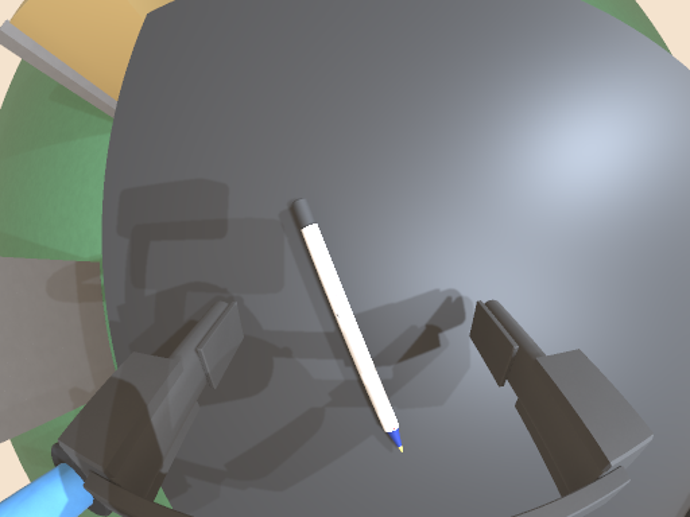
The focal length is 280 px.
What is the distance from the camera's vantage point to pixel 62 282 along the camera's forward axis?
839 millimetres

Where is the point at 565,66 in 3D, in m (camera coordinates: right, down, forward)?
(0.180, -0.157, 0.143)

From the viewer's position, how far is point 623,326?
133mm

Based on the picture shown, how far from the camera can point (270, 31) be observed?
0.15 m

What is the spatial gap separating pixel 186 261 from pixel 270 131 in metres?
0.09

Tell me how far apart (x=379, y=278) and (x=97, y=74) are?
1.46m

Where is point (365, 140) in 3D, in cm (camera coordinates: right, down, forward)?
(1.1, -6.4, 14.4)

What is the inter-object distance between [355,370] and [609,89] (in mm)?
314

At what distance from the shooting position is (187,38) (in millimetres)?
152

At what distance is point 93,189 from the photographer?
1136mm

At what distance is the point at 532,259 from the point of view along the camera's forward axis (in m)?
0.14

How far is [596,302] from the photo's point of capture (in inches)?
5.33

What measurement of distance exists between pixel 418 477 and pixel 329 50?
274mm

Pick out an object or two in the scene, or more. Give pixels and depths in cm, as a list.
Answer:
- pen [345, 318]: 13.2 cm

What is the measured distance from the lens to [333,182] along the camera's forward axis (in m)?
0.14
